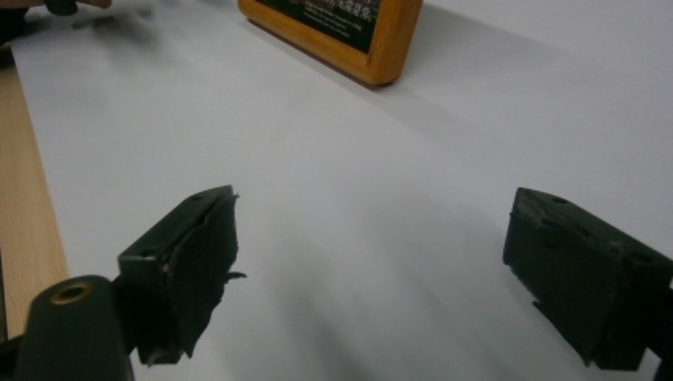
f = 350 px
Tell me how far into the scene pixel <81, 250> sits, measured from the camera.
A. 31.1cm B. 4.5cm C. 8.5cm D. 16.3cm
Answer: D
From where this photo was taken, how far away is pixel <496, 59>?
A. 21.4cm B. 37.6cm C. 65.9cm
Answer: A
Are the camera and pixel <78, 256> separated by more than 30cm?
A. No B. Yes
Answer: A
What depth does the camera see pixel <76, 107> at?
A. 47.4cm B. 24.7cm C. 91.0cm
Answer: B
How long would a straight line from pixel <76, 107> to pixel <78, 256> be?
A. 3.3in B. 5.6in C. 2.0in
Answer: B
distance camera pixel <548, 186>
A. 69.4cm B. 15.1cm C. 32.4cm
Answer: B
